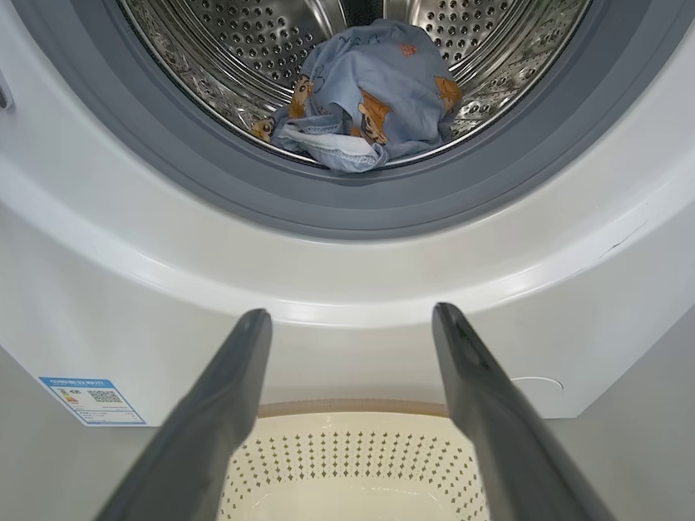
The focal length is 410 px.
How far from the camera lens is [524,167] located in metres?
0.24

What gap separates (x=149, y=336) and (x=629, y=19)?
0.37 m

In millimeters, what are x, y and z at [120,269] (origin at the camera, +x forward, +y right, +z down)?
(267, -148, 6)

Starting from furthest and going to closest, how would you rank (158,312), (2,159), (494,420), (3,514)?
(3,514), (158,312), (2,159), (494,420)

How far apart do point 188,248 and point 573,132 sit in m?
0.25

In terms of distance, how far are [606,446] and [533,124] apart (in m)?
0.43

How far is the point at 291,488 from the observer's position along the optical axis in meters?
0.43

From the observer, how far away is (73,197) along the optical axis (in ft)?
0.78

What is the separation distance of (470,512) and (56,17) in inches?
18.76

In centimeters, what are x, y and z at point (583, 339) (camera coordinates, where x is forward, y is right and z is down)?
(35.0, 20.7, 7.0)

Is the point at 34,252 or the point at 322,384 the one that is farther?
the point at 322,384

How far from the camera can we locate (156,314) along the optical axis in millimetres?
301

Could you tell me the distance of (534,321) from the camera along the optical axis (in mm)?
325

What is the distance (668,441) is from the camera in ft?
1.56

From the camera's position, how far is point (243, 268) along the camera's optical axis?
291mm

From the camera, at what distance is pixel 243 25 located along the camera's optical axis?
472 mm

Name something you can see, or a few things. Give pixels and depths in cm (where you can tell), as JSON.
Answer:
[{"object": "steel drum", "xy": [207, 13]}, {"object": "grey gasket", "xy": [180, 170], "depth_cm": 23.1}, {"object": "clothes", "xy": [364, 101], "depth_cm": 29.2}]

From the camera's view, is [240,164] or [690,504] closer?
[240,164]
